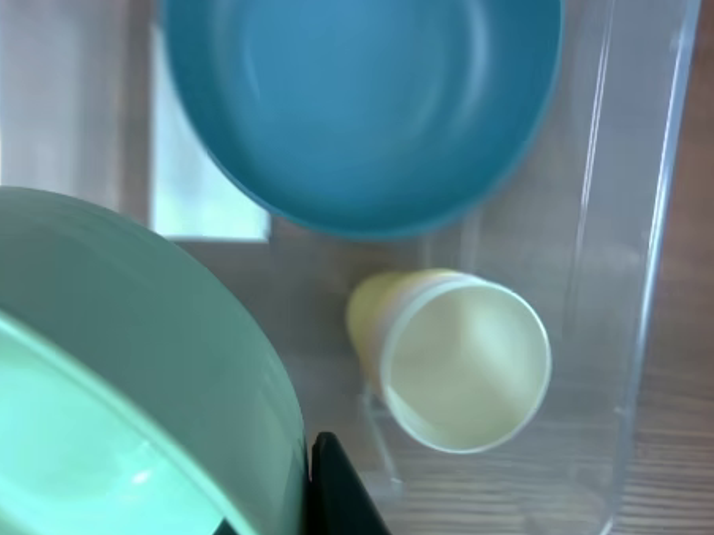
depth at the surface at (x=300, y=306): 333 mm
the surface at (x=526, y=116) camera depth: 286 mm
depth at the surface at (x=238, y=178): 255 mm
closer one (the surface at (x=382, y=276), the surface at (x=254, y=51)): the surface at (x=254, y=51)
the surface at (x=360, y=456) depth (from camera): 356 mm
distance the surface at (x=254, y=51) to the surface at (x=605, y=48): 241 mm
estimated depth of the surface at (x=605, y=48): 365 mm
